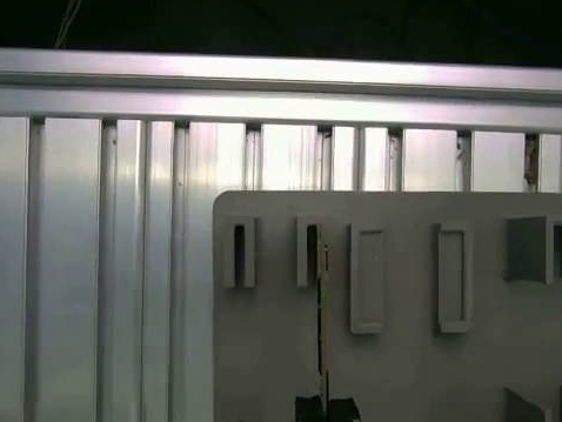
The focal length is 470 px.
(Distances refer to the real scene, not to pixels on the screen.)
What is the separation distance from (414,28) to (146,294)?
41.19 inches

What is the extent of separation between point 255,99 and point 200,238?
0.275 ft

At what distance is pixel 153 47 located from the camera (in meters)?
1.113

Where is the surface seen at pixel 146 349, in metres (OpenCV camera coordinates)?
(-0.075, 0.078, 0.257)

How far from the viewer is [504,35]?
110.9cm

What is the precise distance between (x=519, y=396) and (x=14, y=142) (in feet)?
1.003

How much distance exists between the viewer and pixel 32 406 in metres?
0.255

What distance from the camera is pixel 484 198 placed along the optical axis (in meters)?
0.253

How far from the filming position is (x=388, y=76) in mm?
265

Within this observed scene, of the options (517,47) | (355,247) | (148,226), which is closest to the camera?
(355,247)

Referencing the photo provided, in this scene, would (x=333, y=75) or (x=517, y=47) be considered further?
(x=517, y=47)

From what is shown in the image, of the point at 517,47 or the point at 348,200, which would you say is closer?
the point at 348,200

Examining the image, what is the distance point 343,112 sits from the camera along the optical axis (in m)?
0.265

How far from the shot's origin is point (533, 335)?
24.9 cm

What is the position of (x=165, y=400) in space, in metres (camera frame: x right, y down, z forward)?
(-0.065, 0.106, 0.255)

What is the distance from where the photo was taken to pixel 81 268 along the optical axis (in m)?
0.260

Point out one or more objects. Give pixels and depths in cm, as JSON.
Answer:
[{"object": "ribbed table", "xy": [98, 303], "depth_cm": 25.9}]

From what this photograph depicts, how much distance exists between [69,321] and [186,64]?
15.7 cm
